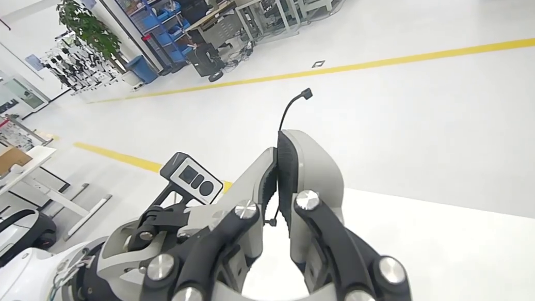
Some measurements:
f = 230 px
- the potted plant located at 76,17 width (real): 0.5 m.
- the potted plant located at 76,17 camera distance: 4.2 m.
